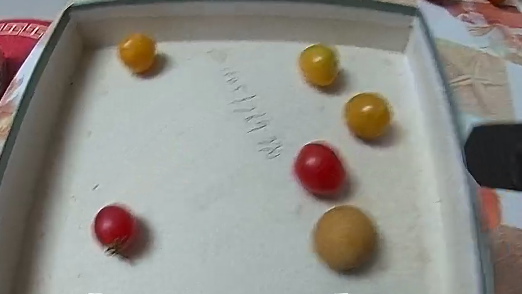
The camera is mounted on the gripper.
width of the red cherry tomato @ (321,171)?
Answer: roughly 2.4 cm
Estimate depth: the red cherry tomato @ (321,171).
Answer: Around 15.8 cm.
